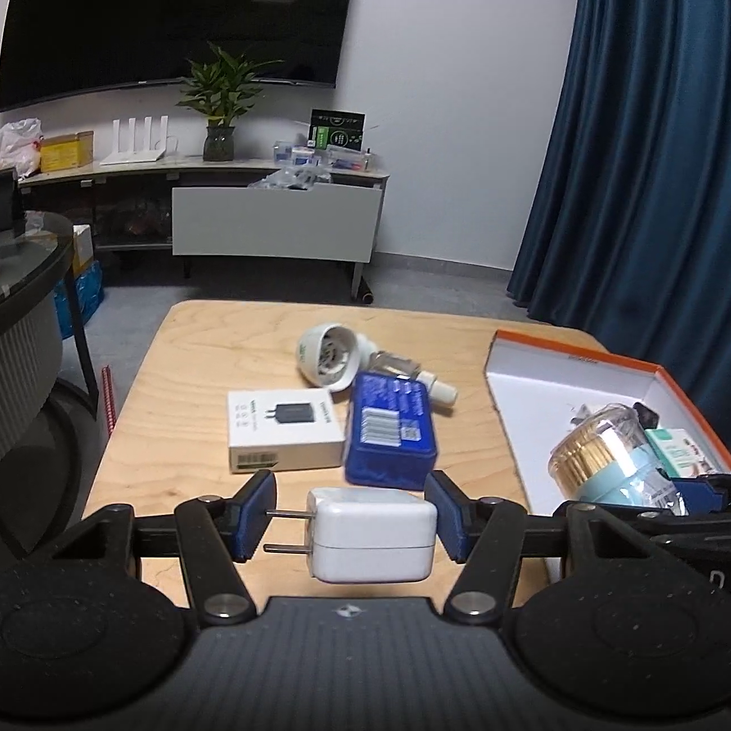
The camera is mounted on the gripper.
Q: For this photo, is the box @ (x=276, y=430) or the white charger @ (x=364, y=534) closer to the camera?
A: the white charger
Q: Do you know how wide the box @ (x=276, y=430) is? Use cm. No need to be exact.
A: 7 cm
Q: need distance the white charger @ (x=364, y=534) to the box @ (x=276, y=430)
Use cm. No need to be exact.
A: 15 cm
